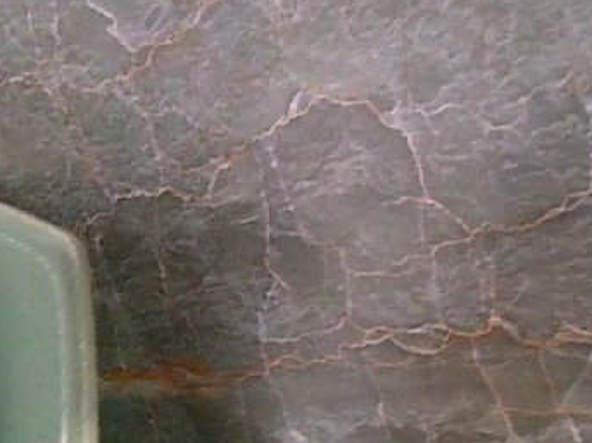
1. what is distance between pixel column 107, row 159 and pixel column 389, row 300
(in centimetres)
5.5 centimetres
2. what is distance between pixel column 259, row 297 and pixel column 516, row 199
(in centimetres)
4.3 centimetres
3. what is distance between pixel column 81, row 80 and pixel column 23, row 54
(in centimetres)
1.3 centimetres
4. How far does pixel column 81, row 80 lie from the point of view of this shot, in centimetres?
12.0 centimetres
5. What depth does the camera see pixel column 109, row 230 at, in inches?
4.7 inches
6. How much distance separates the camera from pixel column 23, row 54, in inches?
4.9 inches
